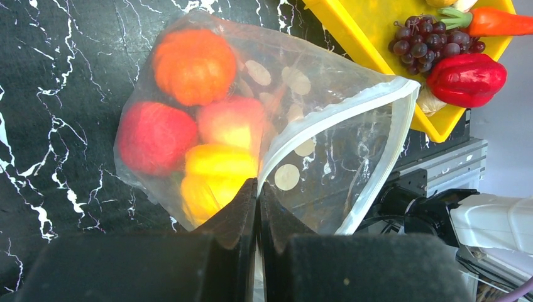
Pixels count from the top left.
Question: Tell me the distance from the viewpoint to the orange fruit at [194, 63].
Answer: Roughly 25.4 cm.

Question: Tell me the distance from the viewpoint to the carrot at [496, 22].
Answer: Roughly 41.4 cm.

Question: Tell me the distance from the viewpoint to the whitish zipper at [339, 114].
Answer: Roughly 11.7 cm.

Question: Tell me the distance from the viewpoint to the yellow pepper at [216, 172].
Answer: Roughly 23.4 cm.

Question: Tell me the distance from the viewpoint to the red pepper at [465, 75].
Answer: Roughly 38.7 cm.

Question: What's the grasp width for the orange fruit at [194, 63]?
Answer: About 8.1 cm, judging by the image.

